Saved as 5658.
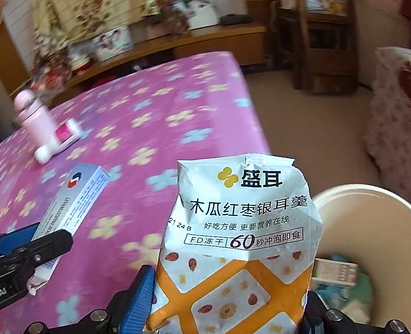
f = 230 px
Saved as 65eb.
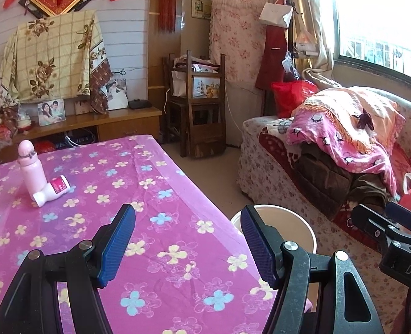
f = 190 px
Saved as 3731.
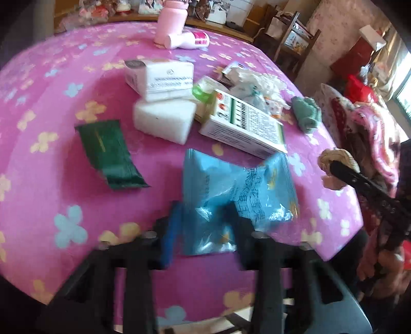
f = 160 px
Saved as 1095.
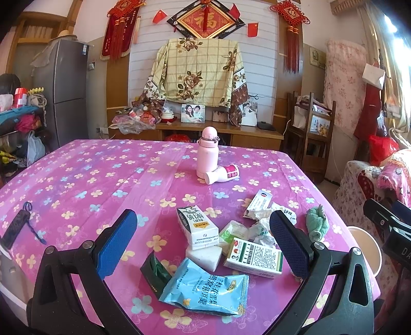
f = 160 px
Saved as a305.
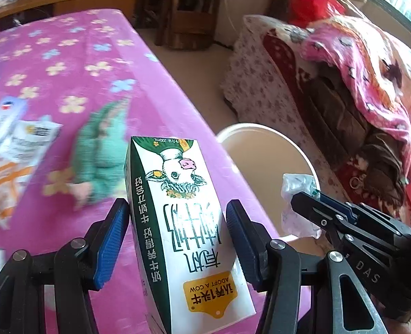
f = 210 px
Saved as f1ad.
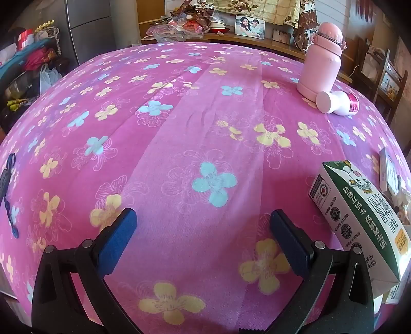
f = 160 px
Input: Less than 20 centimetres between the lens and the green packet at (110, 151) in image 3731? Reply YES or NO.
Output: YES
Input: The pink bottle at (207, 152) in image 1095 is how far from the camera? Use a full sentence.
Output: As far as I can tell, the pink bottle at (207, 152) in image 1095 is 48.8 centimetres from the camera.
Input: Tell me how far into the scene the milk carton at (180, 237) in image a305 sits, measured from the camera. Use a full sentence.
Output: The milk carton at (180, 237) in image a305 lies at roughly 9.8 centimetres from the camera.
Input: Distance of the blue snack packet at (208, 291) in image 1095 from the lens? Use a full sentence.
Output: The scene depth at the blue snack packet at (208, 291) in image 1095 is 17.9 centimetres.
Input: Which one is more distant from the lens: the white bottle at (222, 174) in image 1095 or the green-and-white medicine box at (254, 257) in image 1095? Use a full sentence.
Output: Between the white bottle at (222, 174) in image 1095 and the green-and-white medicine box at (254, 257) in image 1095, the greater distance from the camera belongs to the white bottle.
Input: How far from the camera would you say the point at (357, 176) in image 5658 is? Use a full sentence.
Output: Along the camera's viewing axis, the point at (357, 176) in image 5658 is 75.8 centimetres out.
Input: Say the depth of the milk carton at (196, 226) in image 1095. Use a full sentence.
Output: The camera is separated from the milk carton at (196, 226) in image 1095 by 25.3 centimetres.
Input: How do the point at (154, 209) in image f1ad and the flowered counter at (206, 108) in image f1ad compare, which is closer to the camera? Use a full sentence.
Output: Looking at the point at (154, 209) in image f1ad and the flowered counter at (206, 108) in image f1ad, the camera sits closer to the point at (154, 209) in image f1ad.
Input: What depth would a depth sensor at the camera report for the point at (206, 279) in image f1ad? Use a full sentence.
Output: The photo places the point at (206, 279) in image f1ad at a depth of 8.7 centimetres.
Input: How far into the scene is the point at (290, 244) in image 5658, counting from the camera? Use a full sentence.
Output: Relative to the camera, the point at (290, 244) in image 5658 sits at a depth of 8.3 centimetres.
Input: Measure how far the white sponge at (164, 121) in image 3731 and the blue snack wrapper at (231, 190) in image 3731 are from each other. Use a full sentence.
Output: The Euclidean distance from the white sponge at (164, 121) in image 3731 to the blue snack wrapper at (231, 190) in image 3731 measures 8.3 centimetres.
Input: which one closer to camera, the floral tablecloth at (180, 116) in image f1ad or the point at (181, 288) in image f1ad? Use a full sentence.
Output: Looking at the floral tablecloth at (180, 116) in image f1ad and the point at (181, 288) in image f1ad, the camera sits closer to the point at (181, 288) in image f1ad.
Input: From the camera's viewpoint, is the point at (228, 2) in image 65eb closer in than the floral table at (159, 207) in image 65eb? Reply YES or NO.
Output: NO
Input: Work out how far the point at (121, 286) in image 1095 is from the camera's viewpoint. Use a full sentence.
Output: The depth of the point at (121, 286) in image 1095 is 18.6 centimetres.
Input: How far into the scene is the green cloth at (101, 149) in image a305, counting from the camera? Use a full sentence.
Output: Along the camera's viewing axis, the green cloth at (101, 149) in image a305 is 16.2 centimetres out.
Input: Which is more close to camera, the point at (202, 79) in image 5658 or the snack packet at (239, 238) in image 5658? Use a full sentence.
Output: Of the two, the point at (202, 79) in image 5658 and the snack packet at (239, 238) in image 5658, the one nearest the camera is the snack packet at (239, 238) in image 5658.
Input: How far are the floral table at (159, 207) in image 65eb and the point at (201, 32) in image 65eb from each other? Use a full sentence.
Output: The segment joining the floral table at (159, 207) in image 65eb and the point at (201, 32) in image 65eb has a length of 201.5 centimetres.
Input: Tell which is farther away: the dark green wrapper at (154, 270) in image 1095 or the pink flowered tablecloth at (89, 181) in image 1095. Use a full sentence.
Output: Of the dark green wrapper at (154, 270) in image 1095 and the pink flowered tablecloth at (89, 181) in image 1095, the one with the larger depth is the pink flowered tablecloth.
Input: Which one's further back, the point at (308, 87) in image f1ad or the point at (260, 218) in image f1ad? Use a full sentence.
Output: Of the point at (308, 87) in image f1ad and the point at (260, 218) in image f1ad, the more distant from the viewpoint is the point at (308, 87) in image f1ad.
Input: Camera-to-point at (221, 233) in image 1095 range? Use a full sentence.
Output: The photo places the point at (221, 233) in image 1095 at a depth of 29.8 centimetres.
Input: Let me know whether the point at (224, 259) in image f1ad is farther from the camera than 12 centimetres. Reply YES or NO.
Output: NO
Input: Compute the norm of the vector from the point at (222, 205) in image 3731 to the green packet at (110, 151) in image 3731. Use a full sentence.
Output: The green packet at (110, 151) in image 3731 lies at a distance from the point at (222, 205) in image 3731 of about 9.6 centimetres.
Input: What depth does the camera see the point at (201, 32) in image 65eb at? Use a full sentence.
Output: The range from the camera to the point at (201, 32) in image 65eb is 169.8 centimetres.
